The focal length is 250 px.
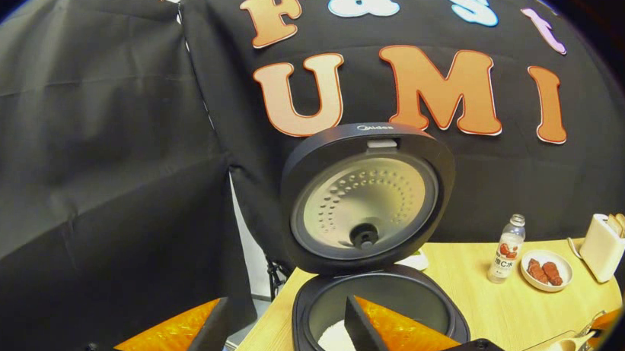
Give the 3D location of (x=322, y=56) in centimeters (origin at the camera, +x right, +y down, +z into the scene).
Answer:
(4.4, -44.0, 70.4)

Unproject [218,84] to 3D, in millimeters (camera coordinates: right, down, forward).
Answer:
(-376, -444, 900)

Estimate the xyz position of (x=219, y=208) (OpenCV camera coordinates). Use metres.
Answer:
(-0.378, 0.149, 0.930)

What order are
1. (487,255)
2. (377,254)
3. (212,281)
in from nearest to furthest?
(377,254)
(487,255)
(212,281)

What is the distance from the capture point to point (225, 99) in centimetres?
91.8

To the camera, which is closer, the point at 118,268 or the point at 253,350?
the point at 253,350

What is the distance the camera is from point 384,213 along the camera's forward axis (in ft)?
1.051

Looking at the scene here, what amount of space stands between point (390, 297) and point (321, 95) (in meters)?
0.670

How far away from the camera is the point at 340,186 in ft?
0.935

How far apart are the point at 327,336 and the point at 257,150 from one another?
83.2 centimetres

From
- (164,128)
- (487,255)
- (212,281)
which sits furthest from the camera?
(212,281)

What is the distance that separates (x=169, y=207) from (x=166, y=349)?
2.333 feet

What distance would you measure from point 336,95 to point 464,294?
71.9cm

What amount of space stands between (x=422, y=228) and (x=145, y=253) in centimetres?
68.7

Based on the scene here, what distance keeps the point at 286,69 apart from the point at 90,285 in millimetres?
937

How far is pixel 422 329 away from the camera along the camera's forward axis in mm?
88

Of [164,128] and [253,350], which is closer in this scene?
[253,350]

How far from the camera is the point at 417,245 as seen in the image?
13.35 inches

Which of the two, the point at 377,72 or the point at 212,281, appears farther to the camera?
the point at 212,281

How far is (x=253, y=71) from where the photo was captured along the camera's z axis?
2.728 ft

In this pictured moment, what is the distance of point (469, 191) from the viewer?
65.0 centimetres

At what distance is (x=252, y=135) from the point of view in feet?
3.168

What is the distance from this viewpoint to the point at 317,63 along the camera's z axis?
0.719 metres
